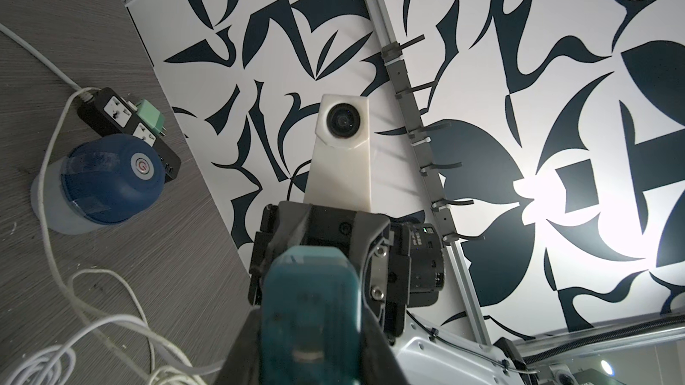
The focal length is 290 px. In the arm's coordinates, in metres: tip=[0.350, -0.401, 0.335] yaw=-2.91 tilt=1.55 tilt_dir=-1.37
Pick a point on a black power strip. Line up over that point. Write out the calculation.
Black power strip: at (126, 124)
Spot straight below the gripper: below the image
Offset right in the image ~ -0.053 m
Offset up in the image ~ 0.333 m
Image right, in the arm's axes = (cos(yaw), sin(yaw)) = (cos(-2.91), sin(-2.91)) = (-0.973, -0.230)
Image up, in the arm's axes = (-sin(yaw), cos(yaw)) = (0.230, -0.973)
Move = offset right * image right + offset up * image up = -0.053 * (-0.973, -0.230) + 0.333 * (0.230, -0.973) = (0.128, -0.312) m
Goal = tip + move = (0.350, -0.401) + (0.128, -0.312) = (0.478, -0.713) m
Distance to move = sqrt(0.128**2 + (-0.312)**2) = 0.337 m
Already lined up (within 0.02 m)? 0.337 >= 0.02, so no
